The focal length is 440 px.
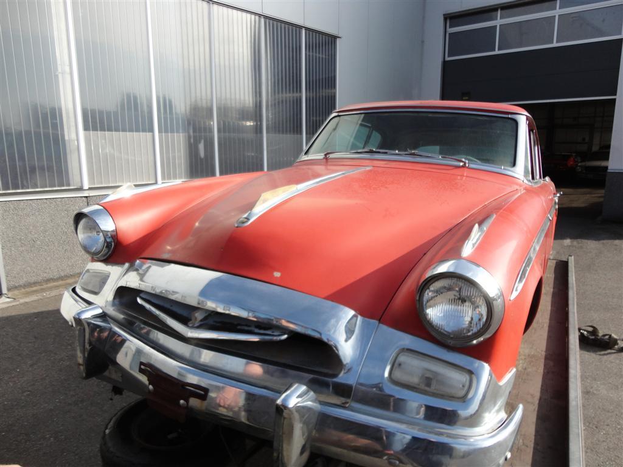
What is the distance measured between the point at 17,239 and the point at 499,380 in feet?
14.9

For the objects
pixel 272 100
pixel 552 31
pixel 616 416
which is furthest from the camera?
pixel 552 31

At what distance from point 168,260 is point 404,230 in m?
0.96

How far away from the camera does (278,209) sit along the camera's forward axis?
6.37 ft

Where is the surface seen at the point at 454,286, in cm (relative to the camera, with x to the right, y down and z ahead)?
(43, 16, 132)

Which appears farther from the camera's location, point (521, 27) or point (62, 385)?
point (521, 27)

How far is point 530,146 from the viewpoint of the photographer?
3.04 meters

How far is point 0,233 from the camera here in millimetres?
4164

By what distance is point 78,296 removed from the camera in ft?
6.96

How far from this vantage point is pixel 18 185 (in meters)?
4.41

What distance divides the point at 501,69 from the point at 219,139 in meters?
8.16

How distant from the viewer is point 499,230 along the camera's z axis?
5.35ft

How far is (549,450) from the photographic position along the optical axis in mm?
1646

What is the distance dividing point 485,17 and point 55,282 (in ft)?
37.3

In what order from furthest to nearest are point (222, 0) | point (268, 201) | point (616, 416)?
1. point (222, 0)
2. point (616, 416)
3. point (268, 201)

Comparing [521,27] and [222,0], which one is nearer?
[222,0]

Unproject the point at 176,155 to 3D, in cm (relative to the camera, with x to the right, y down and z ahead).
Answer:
(-182, -105, 595)

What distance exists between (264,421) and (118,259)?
116 cm

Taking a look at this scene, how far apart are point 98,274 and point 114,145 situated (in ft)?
11.8

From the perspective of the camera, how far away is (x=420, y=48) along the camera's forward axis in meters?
11.5

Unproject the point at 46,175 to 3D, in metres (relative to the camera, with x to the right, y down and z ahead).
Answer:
(-2.77, -0.61, 4.62)

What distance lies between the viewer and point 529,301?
168cm

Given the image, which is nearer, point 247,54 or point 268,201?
point 268,201
